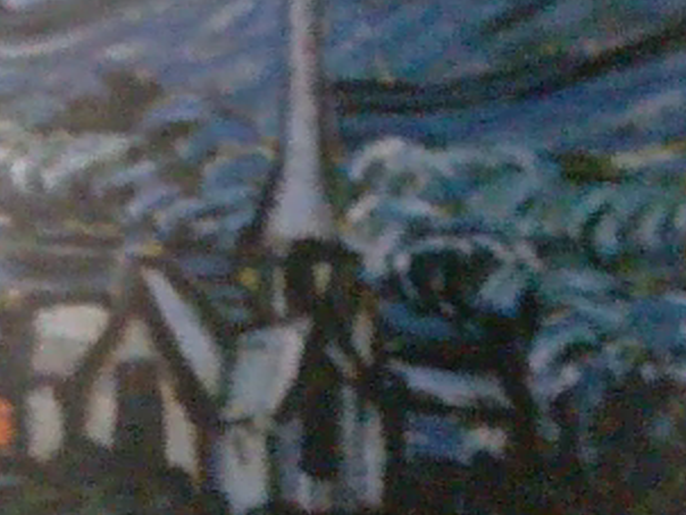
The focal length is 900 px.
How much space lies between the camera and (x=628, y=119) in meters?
0.06

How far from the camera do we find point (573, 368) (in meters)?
0.06

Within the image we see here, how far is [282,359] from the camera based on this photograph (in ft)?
0.21

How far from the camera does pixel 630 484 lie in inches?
2.48

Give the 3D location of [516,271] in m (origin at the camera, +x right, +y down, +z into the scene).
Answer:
(0.012, 0.001, 0.063)

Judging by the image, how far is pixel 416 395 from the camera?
0.06 metres

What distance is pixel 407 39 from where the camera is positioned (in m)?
0.06

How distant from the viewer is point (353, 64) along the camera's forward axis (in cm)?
6.3

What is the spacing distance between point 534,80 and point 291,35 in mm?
17

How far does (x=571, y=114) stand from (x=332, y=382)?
0.97 inches

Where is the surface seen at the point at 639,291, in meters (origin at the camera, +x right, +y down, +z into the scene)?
(0.020, 0.002, 0.063)

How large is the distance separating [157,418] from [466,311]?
23mm

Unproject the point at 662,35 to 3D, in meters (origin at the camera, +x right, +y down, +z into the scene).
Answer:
(0.021, -0.015, 0.062)

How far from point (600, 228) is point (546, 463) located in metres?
0.02

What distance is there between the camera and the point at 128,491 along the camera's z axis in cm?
6.4

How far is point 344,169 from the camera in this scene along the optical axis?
63 mm
